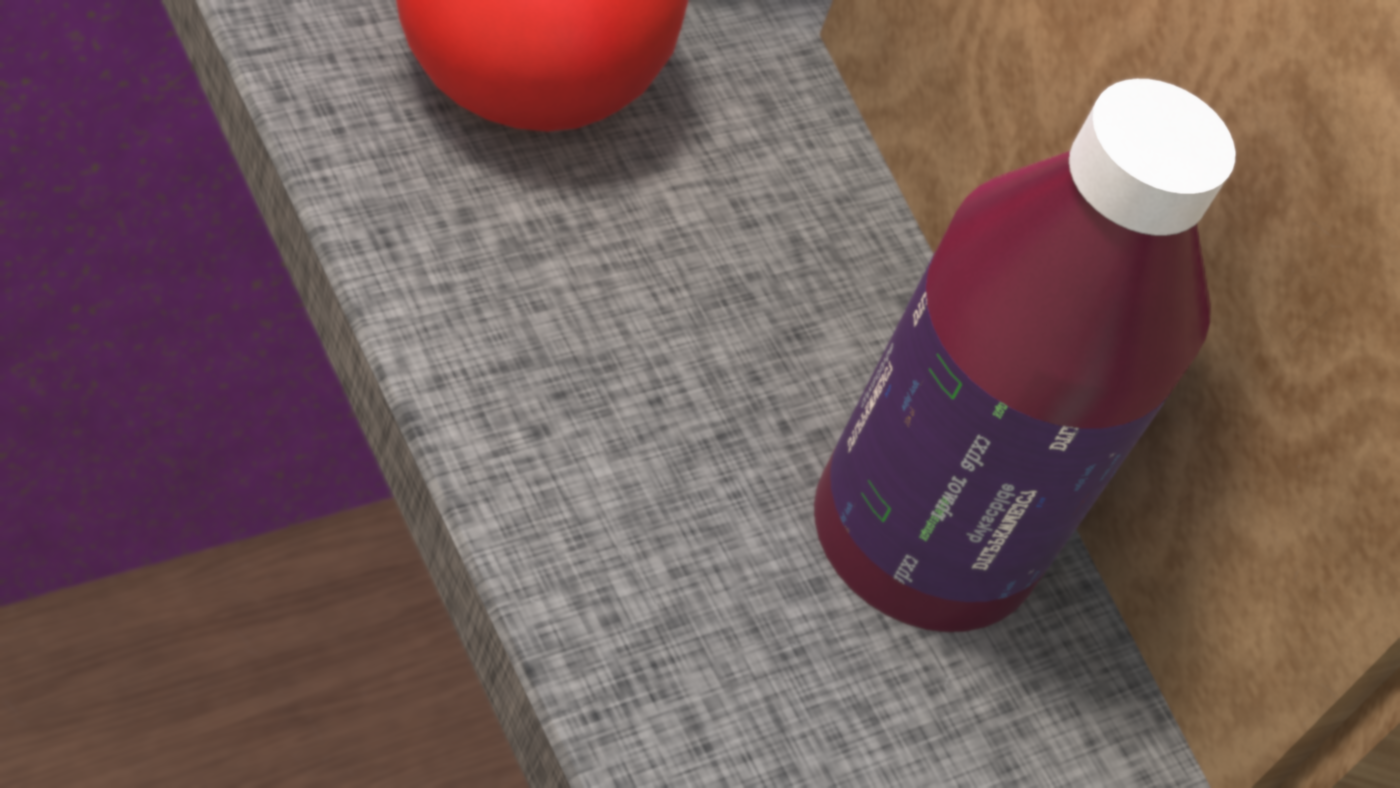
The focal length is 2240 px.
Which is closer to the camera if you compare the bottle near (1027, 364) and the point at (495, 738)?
The bottle near (1027, 364)
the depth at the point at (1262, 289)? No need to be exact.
~49 cm
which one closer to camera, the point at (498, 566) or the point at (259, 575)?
The point at (498, 566)
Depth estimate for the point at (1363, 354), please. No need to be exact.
~46 cm
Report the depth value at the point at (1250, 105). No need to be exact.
~48 cm
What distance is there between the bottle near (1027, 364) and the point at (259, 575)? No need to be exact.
~117 cm
